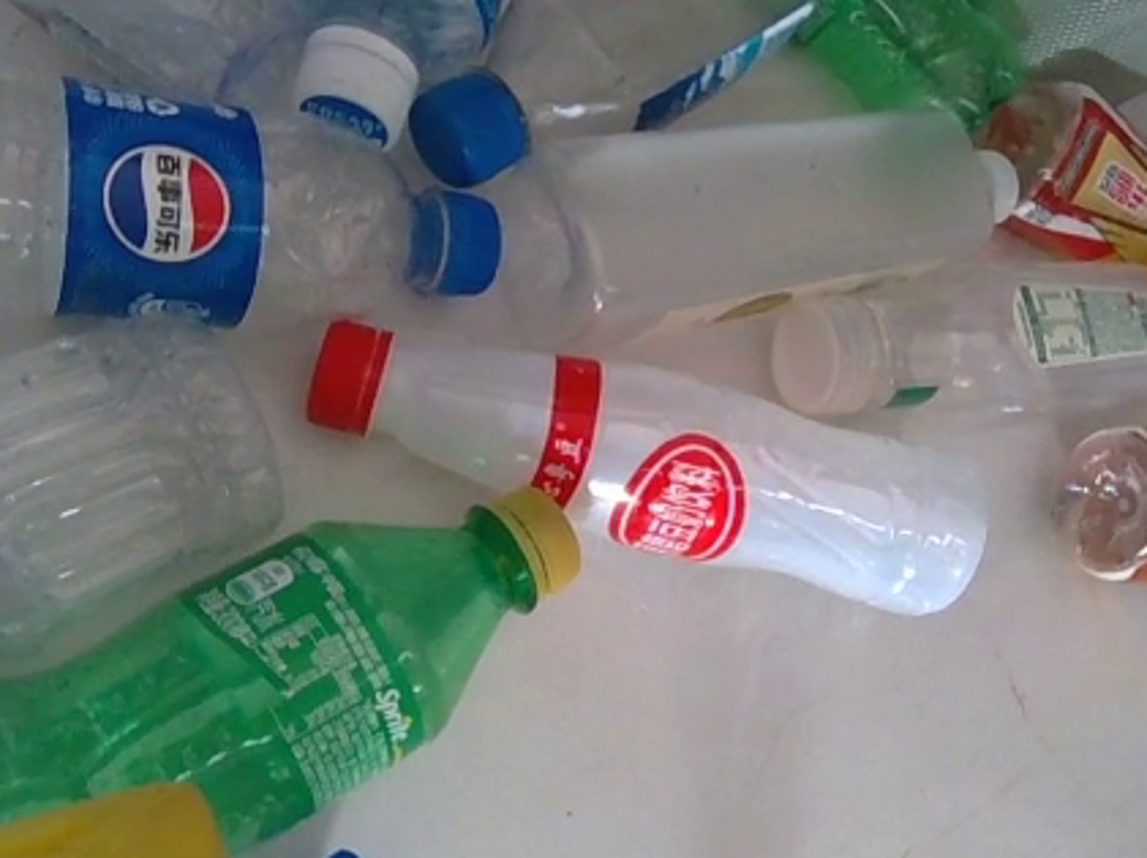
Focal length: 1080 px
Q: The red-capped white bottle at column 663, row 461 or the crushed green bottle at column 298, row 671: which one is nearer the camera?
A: The crushed green bottle
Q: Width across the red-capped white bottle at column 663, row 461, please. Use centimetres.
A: 5.0 cm
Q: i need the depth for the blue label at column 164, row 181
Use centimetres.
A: 24.3 cm
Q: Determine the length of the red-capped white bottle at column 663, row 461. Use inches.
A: 7.9 in
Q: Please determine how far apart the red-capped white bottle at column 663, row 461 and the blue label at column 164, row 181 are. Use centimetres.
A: 14.0 cm
